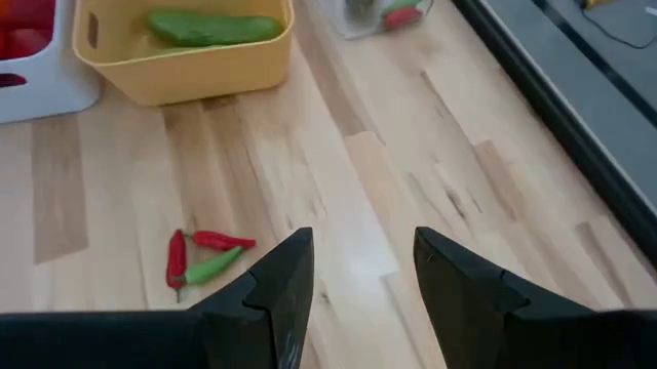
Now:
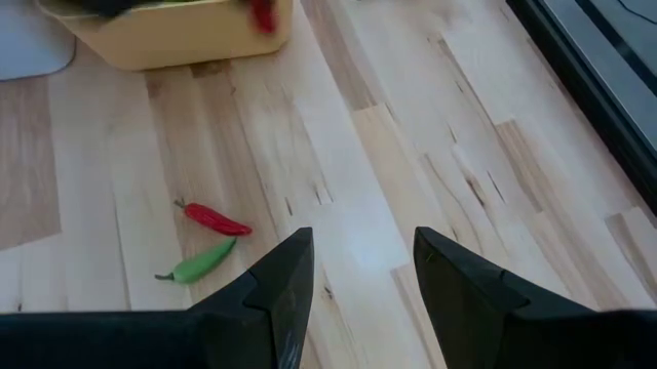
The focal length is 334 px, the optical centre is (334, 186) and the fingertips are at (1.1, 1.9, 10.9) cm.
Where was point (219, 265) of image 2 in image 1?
[226, 273]
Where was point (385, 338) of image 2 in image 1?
[378, 340]
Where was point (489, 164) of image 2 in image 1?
[467, 180]
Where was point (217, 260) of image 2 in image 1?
[223, 268]
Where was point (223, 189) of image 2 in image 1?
[230, 207]
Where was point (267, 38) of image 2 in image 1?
[268, 74]
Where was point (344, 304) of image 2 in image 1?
[339, 309]
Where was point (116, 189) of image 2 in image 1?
[136, 209]
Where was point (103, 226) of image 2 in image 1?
[125, 241]
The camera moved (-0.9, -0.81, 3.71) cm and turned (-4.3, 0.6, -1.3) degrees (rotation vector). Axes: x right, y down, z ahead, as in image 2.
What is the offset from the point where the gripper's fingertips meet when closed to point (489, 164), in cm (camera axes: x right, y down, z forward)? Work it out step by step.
Match in image 1: (467, 180)
Lens distortion: small
Corrected for the turn = (467, 180) rotated by (4.3, -0.6, 1.3) degrees = (464, 158)
Shift in x = 464 - 489 = -25 px
Pixels from centre = 464 - 334 = 130 px
Depth = (focal length * move right - pixels from centre * move ahead) / shift = (334 * (-0.9) - 130 * 3.71) / (-25) = (-300.6 - 482.3) / (-25) = -782.9 / (-25) = 31.3 cm
Right of the camera = (x - centre x) * depth / focal length = (489 - 334) * 31.3 / 334 = 14.5 cm
Down from the camera = (y - centre y) * depth / focal length = (164 - 186) * 31.3 / 334 = -2.1 cm
From the fingertips = (right, down, depth) - fingertips = (14.5, -2.1, 31.3) - (1.1, 1.9, 10.9) = (13.4, -4.0, 20.4) cm
Between the fingers? no
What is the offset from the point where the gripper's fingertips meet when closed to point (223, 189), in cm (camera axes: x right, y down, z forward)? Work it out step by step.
Match in image 1: (230, 207)
Lens distortion: small
Corrected for the turn = (230, 207) rotated by (4.3, -0.6, 1.3) degrees = (226, 180)
Shift in y = 180 - 189 = -9 px, too small to triangulate
Depth by eye: about 28.9 cm
Right of the camera = (x - centre x) * depth / focal length = (223 - 334) * 28.9 / 334 = -9.6 cm
Down from the camera = (y - centre y) * depth / focal length = (189 - 186) * 28.9 / 334 = 0.3 cm
From the fingertips = (right, down, depth) - fingertips = (-9.6, 0.3, 28.9) - (1.1, 1.9, 10.9) = (-10.7, -1.6, 18.0) cm
Between the fingers? no
